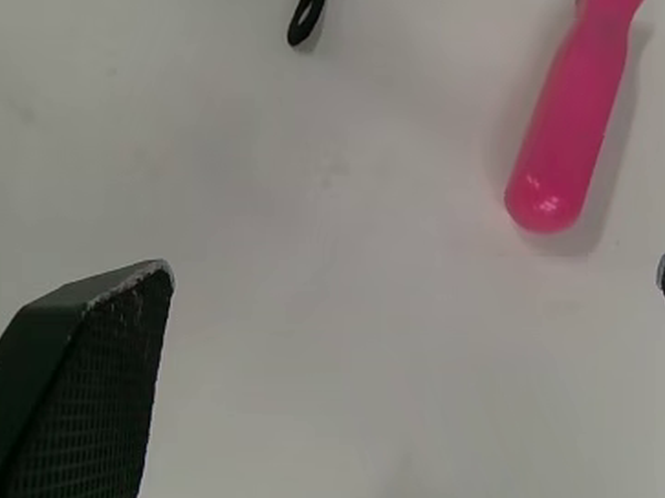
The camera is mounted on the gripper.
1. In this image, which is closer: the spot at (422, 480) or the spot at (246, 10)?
spot at (422, 480)
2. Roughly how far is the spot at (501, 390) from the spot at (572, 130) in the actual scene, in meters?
0.067
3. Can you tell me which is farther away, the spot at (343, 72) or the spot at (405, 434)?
spot at (343, 72)
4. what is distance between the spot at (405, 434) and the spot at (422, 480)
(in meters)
0.011
